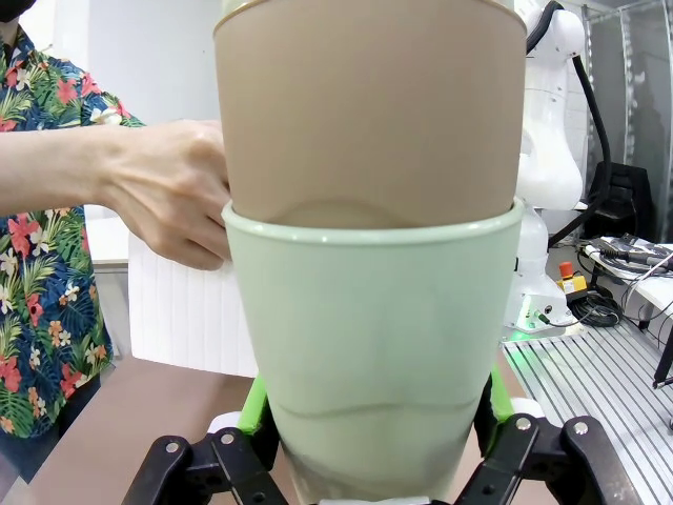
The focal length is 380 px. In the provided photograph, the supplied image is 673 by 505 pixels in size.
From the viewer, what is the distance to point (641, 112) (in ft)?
7.773

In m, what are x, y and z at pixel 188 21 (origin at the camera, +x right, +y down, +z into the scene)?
(-1.213, -1.928, 2.502)

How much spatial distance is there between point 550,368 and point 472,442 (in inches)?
16.99

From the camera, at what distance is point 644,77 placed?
2246 mm

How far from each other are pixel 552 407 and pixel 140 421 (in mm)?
670

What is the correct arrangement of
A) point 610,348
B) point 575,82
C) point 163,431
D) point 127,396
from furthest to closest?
point 575,82 > point 610,348 > point 127,396 > point 163,431

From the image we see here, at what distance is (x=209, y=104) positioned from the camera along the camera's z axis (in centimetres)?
315.1

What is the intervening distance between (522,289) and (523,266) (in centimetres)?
5.4

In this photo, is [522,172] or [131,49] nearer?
[522,172]

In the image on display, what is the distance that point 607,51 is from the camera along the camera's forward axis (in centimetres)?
268.1

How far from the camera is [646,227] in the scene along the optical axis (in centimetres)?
229.9

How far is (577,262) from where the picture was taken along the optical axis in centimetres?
298.3

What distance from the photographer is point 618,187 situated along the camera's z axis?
7.591 feet

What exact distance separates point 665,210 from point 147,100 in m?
3.867

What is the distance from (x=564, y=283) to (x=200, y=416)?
36.29 inches

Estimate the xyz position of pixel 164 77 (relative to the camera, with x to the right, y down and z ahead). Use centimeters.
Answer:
(-120.9, -126.7, 225.4)

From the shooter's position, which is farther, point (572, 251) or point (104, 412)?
point (572, 251)

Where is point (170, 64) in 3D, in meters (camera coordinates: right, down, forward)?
(-1.211, -1.408, 2.325)

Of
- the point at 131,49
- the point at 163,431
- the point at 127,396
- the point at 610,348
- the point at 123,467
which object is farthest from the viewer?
the point at 131,49

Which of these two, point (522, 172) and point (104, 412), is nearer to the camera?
point (104, 412)

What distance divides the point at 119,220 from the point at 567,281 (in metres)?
1.566

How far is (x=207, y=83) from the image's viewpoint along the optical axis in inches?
120.44

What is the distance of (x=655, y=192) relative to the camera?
7.567ft
